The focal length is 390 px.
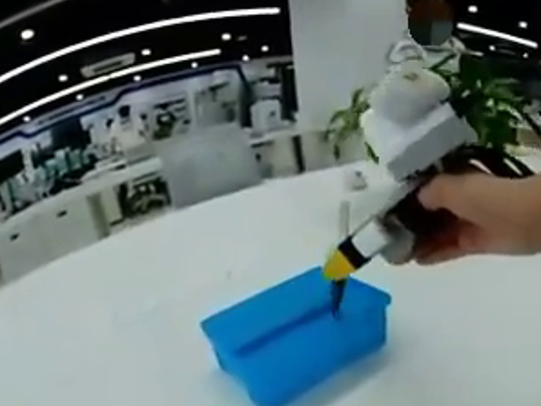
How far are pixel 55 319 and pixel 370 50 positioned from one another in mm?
3050

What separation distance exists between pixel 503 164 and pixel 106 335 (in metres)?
0.53

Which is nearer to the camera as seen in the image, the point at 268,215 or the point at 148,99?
the point at 268,215

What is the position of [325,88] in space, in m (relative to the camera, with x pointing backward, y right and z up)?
(-3.458, 0.448, 1.083)

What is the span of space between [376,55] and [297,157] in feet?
5.12

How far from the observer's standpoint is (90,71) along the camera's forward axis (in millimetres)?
4961

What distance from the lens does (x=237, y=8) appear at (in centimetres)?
444.8

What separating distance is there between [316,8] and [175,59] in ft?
8.93

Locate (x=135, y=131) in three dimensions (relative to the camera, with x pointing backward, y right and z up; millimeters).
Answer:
(-5269, -1935, 1111)

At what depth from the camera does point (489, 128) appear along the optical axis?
24.95 inches

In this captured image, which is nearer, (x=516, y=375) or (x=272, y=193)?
(x=516, y=375)

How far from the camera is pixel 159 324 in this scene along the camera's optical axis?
19.84 inches

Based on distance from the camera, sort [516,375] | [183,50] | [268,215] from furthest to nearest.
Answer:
[183,50] > [268,215] > [516,375]

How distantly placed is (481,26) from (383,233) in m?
5.45

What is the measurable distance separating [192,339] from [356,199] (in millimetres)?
557

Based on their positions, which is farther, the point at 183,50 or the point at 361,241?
the point at 183,50

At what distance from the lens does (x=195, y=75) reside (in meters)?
5.51

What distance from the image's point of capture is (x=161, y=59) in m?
5.27

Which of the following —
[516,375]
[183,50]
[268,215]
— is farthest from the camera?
[183,50]

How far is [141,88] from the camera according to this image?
526.6cm

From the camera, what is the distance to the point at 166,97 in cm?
541.7

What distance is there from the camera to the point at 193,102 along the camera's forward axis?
5544 millimetres

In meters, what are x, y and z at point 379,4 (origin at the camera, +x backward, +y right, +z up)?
(-2.875, 0.774, 1.743)
